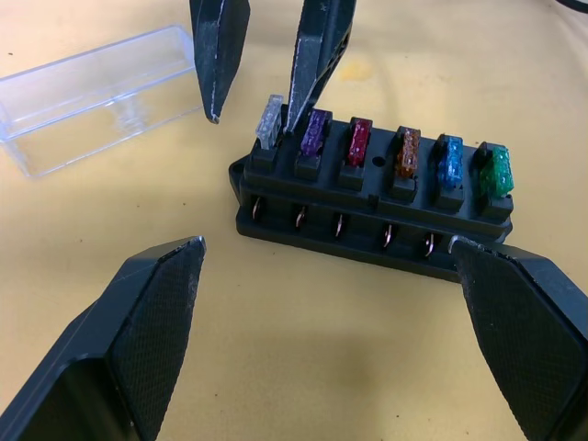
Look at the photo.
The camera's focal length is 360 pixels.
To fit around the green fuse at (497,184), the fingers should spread 1.0 cm.
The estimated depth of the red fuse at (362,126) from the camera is 12.7 cm.
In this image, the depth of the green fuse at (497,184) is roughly 11.8 cm.
